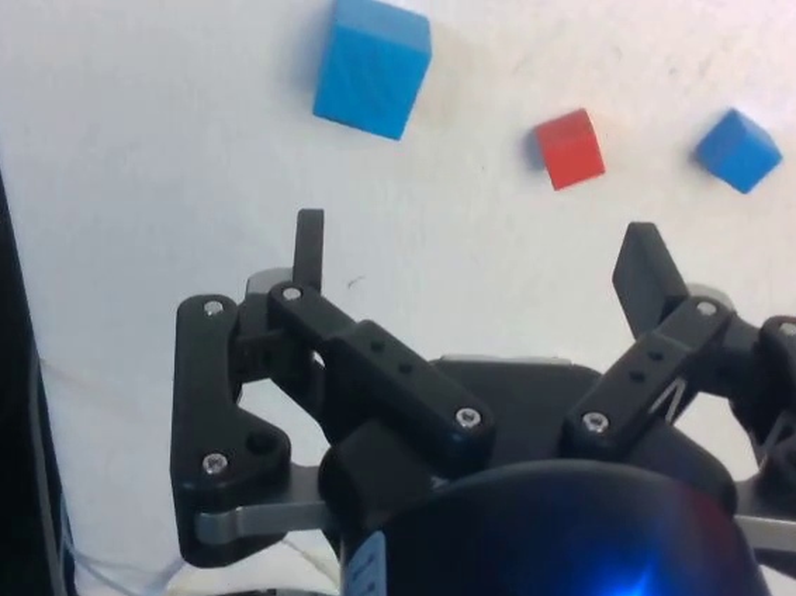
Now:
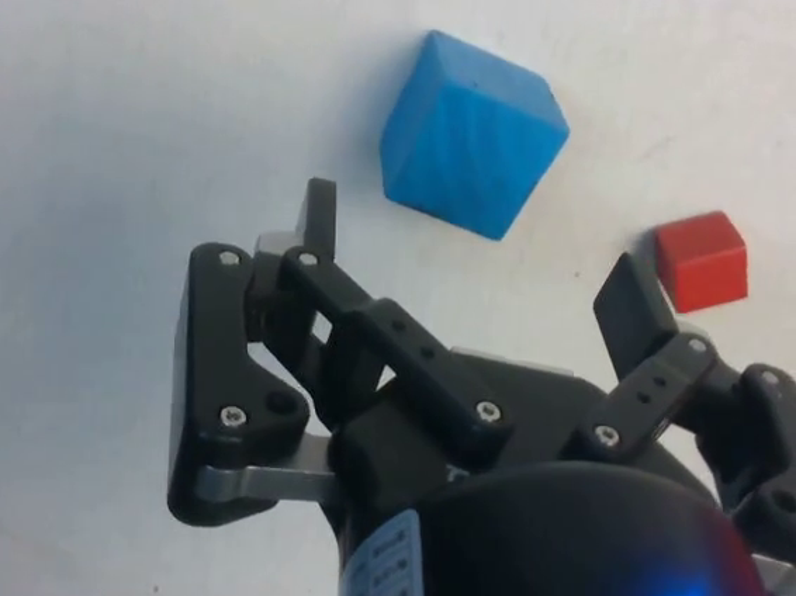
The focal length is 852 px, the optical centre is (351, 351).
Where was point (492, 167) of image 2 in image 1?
[382, 85]
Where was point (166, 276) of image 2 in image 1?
[177, 194]
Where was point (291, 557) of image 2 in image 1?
[302, 422]
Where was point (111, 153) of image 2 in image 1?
[127, 103]
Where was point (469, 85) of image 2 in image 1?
[355, 27]
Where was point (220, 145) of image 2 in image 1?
[202, 90]
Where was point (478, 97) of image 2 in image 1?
[362, 35]
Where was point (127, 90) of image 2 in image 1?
[132, 56]
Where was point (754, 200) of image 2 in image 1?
[607, 97]
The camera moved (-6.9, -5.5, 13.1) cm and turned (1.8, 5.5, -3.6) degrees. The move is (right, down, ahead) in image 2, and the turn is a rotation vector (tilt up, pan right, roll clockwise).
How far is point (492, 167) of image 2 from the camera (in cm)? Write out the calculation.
Same point in image 1: (382, 85)
Lens distortion: small
With the camera's turn undone = (382, 85) rotated by (-1.8, -5.5, 3.6) degrees = (316, 114)
Parallax in x = 316 - 492 = -176 px
Pixels from centre = 316 - 351 = -35 px
Depth = (focal length × move right - pixels from centre × move ahead) / parallax = (852 × (-6.9) - (-35) × 13.1) / (-176) = (-5878.8 - (-458.5)) / (-176) = -5420.3 / (-176) = 30.8 cm
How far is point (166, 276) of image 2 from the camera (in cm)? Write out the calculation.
Same point in image 1: (177, 194)
Lens distortion: small
With the camera's turn undone = (177, 194) rotated by (-1.8, -5.5, 3.6) degrees = (101, 205)
Parallax in y = 205 - 276 = -71 px
Pixels from centre = 205 - 351 = -146 px
Depth = (focal length × move down - pixels from centre × move ahead) / parallax = (852 × (-5.5) - (-146) × 13.1) / (-71) = (-4686 - (-1912.6)) / (-71) = -2773.4 / (-71) = 39.1 cm
